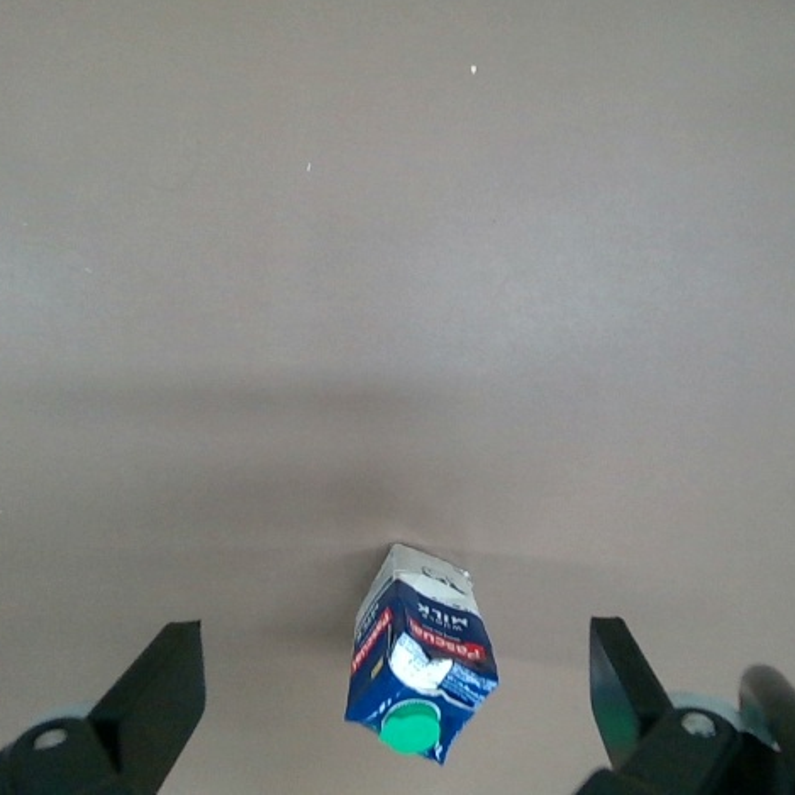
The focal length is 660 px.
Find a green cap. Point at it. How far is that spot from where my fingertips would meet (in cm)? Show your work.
Where the fingertips would meet: pixel (396, 629), depth: about 16.4 cm
Green cap: pixel (411, 726), depth: about 37.0 cm
Ahead = object depth - fingertip depth = 37.0 - 16.4 = 20.6 cm
Right of the fingertips: about -0.6 cm
Down from the fingertips: about 13.0 cm
Distance = sqrt(ahead^2 + right^2 + down^2) = sqrt(20.6^2 + (-0.6)^2 + 13.0^2) = 24.4 cm
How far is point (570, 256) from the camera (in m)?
0.54
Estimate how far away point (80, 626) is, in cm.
56.8
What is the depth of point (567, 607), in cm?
56.9
